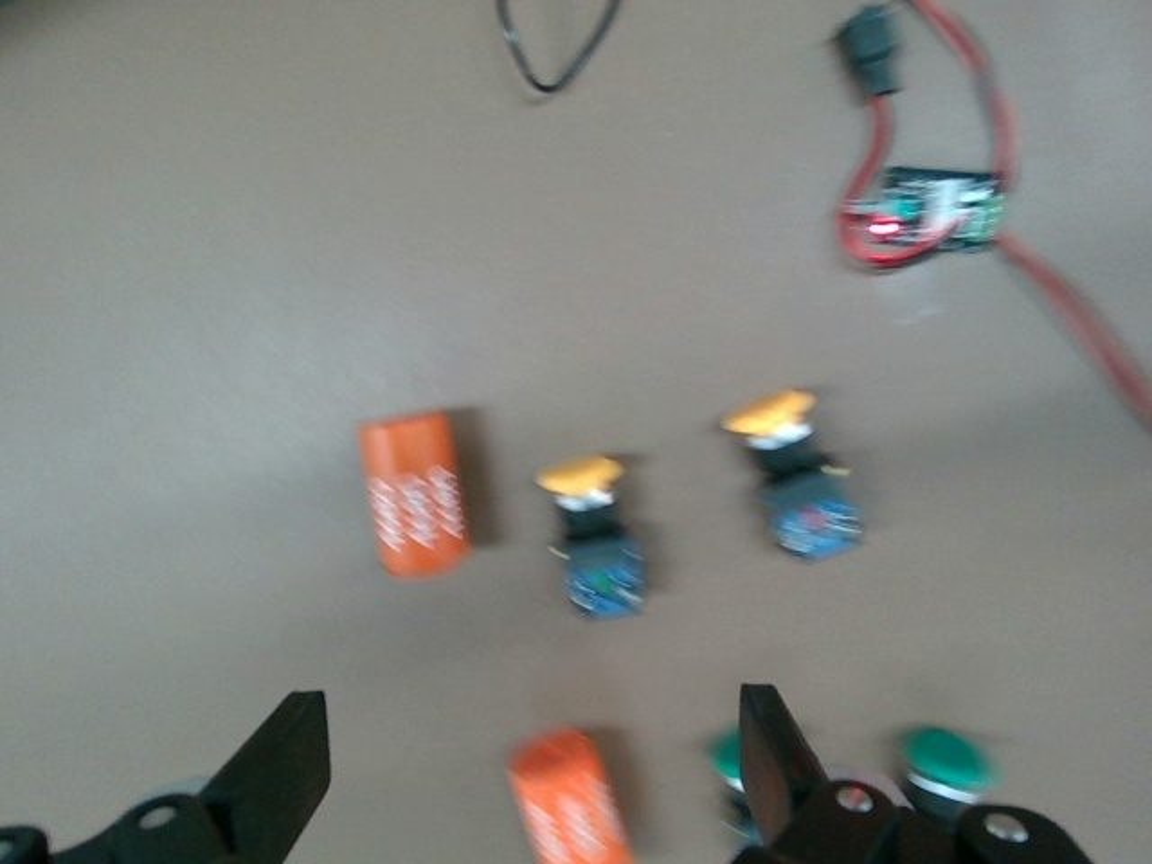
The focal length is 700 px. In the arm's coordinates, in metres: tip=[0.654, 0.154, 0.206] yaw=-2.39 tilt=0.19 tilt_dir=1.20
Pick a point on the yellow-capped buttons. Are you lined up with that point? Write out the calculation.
Yellow-capped buttons: pixel (593, 533)
Going straight down, the gripper lands at: (633, 487)
Error right in the image ≈ -0.018 m
Error up in the image ≈ -0.018 m
Image right, in the arm's axes = (cos(yaw), sin(yaw)) = (cos(-2.39), sin(-2.39)) = (-0.731, -0.683)
Image up, in the arm's axes = (-sin(yaw), cos(yaw)) = (0.683, -0.731)
Move = error right × image right + error up × image up = -0.018 × (-0.731, -0.683) + (-0.018) × (0.683, -0.731) = (0.001, 0.025) m
New position = tip + move = (0.654, 0.154) + (0.001, 0.025) = (0.655, 0.179) m
Distance to move = √(0.001² + 0.025²) = 0.025 m
Lined up (within 0.02 m)? 0.025 ≥ 0.02, so no
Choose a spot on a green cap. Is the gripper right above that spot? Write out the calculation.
Green cap: pixel (945, 762)
Going straight down, the gripper lands at: (633, 487)
Error right in the image ≈ 0.159 m
Error up in the image ≈ -0.130 m
Image right, in the arm's axes = (cos(yaw), sin(yaw)) = (cos(-2.39), sin(-2.39)) = (-0.731, -0.683)
Image up, in the arm's axes = (-sin(yaw), cos(yaw)) = (0.683, -0.731)
Move = error right × image right + error up × image up = 0.159 × (-0.731, -0.683) + (-0.130) × (0.683, -0.731) = (-0.205, -0.014) m
New position = tip + move = (0.654, 0.154) + (-0.205, -0.014) = (0.449, 0.140) m
Distance to move = √((-0.205)² + (-0.014)²) = 0.205 m
Lined up (within 0.02 m)? 0.205 ≥ 0.02, so no
